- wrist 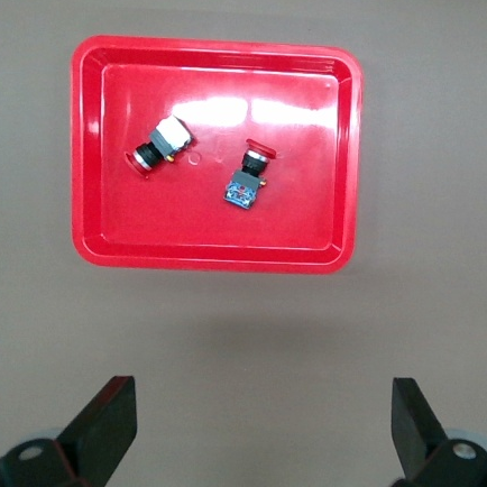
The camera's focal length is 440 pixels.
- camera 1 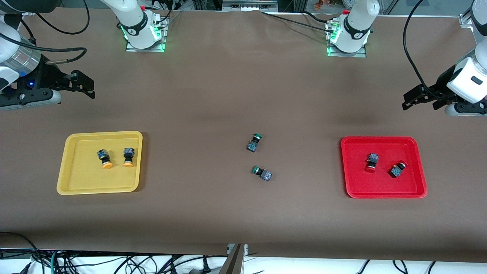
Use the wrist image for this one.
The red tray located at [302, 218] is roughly 13.1 inches across.
